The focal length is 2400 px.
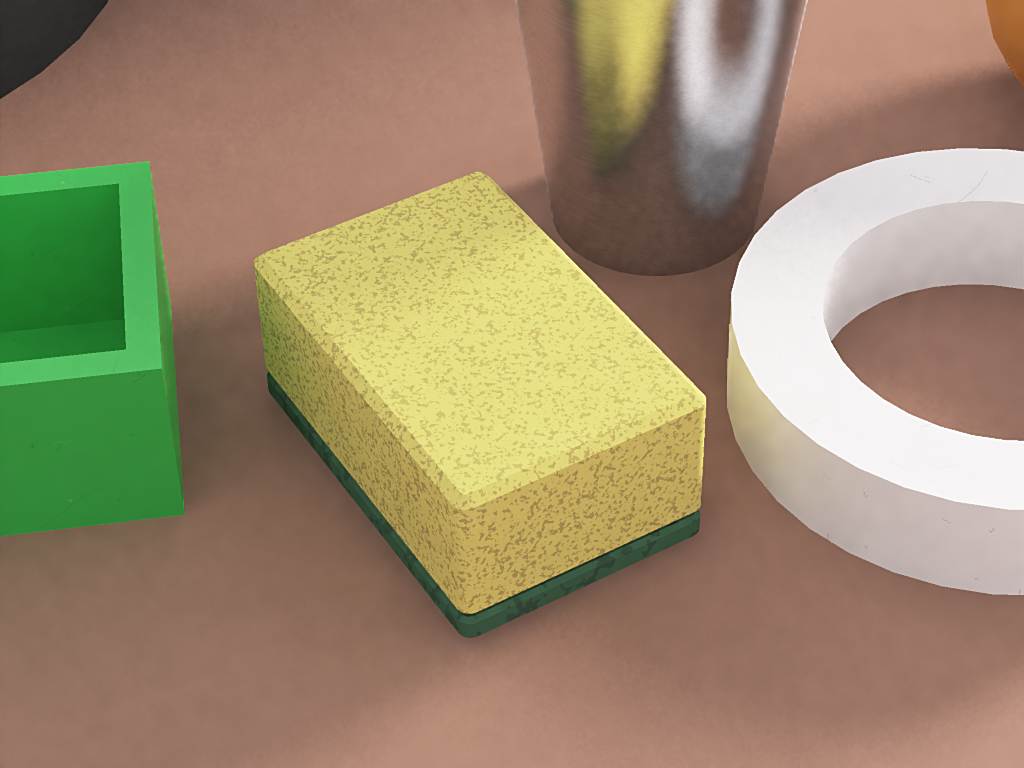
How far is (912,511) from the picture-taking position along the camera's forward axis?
46.7 cm

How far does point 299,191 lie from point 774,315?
132mm

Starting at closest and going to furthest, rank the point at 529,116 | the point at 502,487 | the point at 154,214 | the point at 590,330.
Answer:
the point at 502,487 → the point at 590,330 → the point at 154,214 → the point at 529,116

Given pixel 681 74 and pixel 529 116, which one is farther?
pixel 529 116

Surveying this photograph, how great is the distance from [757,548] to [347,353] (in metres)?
0.09

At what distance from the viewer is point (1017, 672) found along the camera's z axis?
1.510ft

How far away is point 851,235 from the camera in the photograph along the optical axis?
52.0 centimetres

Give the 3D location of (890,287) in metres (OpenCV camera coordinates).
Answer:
(0.085, -0.022, 0.539)

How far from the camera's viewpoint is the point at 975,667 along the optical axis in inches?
18.16

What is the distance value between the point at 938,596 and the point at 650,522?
5.9cm

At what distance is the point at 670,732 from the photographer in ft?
1.48

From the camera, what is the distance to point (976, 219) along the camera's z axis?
531 mm

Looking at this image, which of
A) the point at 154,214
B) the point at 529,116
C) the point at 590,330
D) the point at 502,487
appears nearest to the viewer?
the point at 502,487

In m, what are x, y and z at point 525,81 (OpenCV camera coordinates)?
(0.003, -0.076, 0.605)

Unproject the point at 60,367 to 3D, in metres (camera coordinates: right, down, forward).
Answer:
(-0.088, -0.003, 0.468)

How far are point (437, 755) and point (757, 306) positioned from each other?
12.1 cm

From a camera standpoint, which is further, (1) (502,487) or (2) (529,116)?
(2) (529,116)

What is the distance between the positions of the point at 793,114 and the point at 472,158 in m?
0.08

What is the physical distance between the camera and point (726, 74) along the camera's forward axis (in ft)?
1.66

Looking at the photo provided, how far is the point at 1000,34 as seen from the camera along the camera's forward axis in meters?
0.57

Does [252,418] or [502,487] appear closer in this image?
[502,487]

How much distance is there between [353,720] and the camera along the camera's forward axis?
1.490 ft
